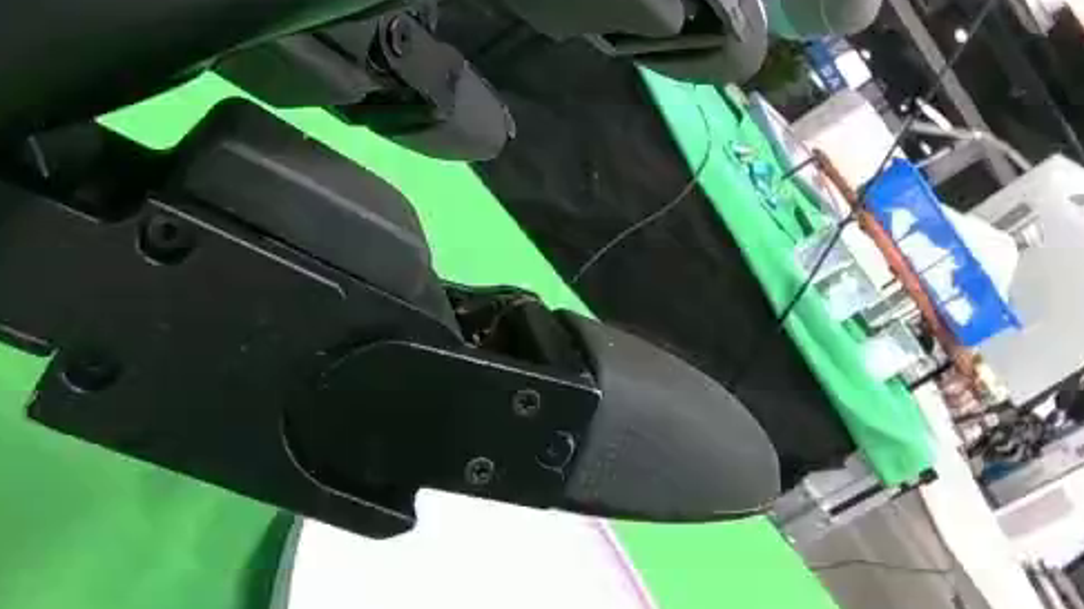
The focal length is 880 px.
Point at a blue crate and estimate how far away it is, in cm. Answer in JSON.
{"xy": [904, 204], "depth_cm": 103.4}
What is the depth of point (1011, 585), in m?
1.188
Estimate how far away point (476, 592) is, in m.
0.291
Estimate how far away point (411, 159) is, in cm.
48.5
